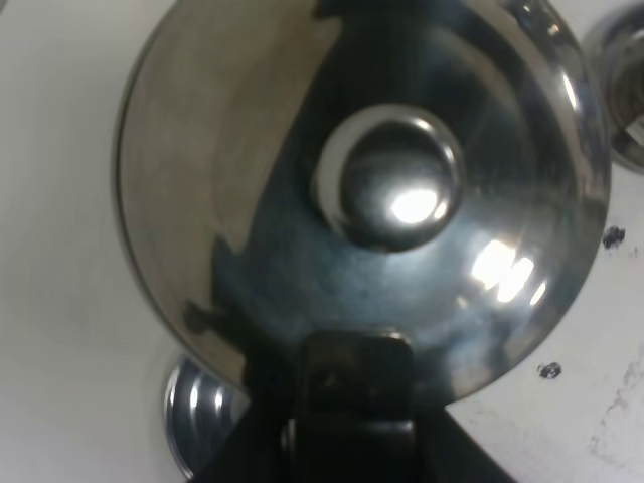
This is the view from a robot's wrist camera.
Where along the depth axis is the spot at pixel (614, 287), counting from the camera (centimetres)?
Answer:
The spot at pixel (614, 287) sits about 29.4 cm away.
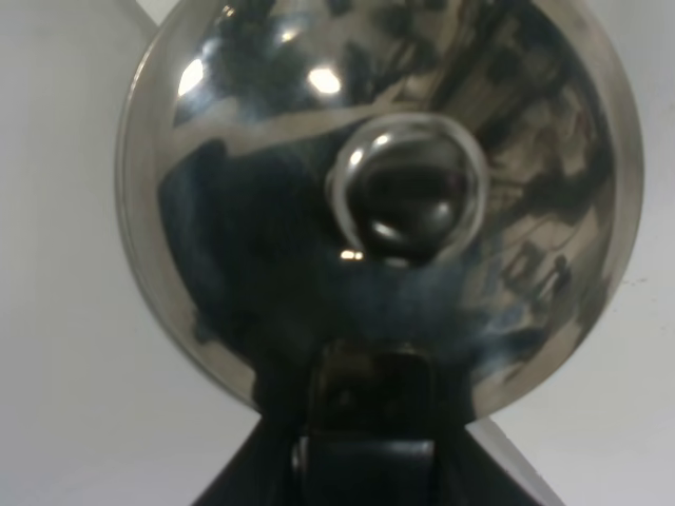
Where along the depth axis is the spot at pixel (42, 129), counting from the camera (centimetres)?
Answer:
The spot at pixel (42, 129) sits about 31.8 cm away.
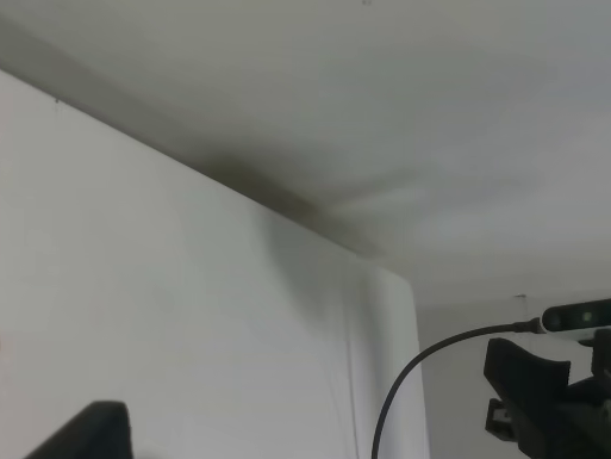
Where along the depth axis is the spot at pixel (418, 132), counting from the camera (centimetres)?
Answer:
The spot at pixel (418, 132) sits about 51.7 cm away.
